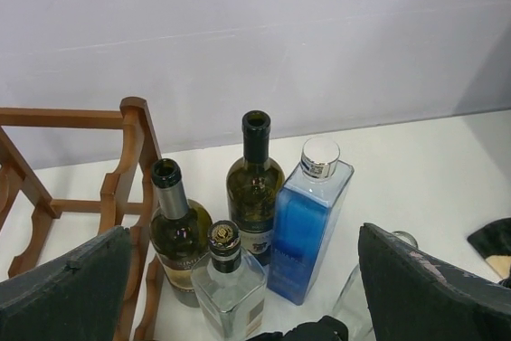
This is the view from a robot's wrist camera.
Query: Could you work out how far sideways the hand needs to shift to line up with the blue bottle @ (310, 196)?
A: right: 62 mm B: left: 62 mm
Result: A: right: 62 mm
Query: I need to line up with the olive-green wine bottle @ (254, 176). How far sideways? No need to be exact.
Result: right: 10 mm
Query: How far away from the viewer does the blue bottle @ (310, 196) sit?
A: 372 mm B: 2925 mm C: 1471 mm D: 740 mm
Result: A: 372 mm
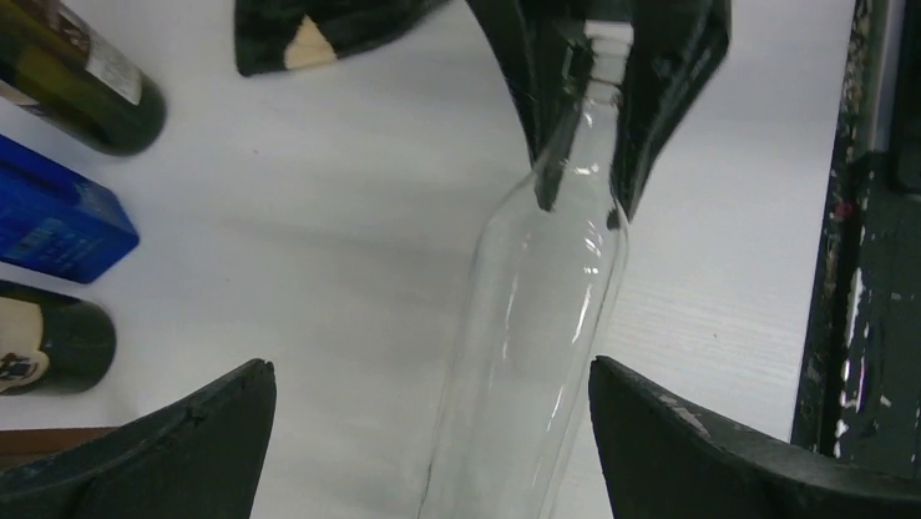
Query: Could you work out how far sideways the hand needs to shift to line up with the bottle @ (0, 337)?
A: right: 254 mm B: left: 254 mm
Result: B: left: 254 mm
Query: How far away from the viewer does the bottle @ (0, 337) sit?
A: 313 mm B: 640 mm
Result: A: 313 mm
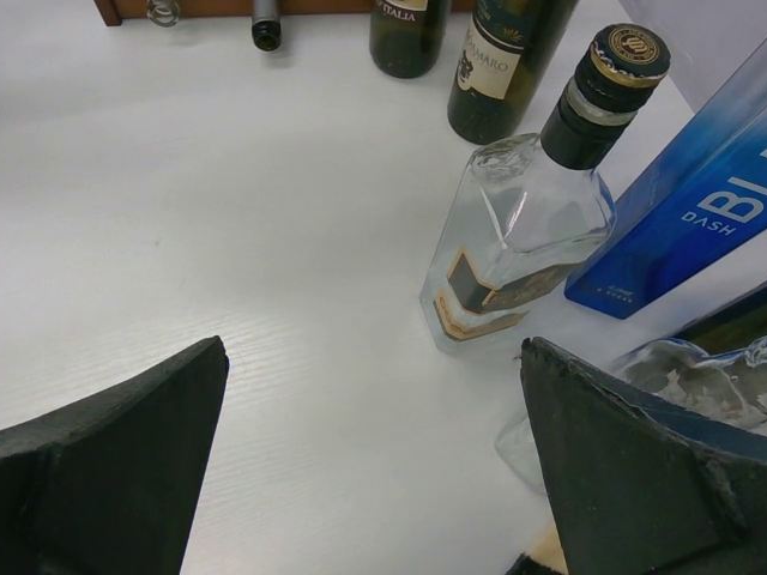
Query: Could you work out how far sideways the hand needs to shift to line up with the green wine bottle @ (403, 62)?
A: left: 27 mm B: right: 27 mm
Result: B: right: 27 mm
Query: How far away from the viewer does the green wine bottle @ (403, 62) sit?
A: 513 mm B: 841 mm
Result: A: 513 mm
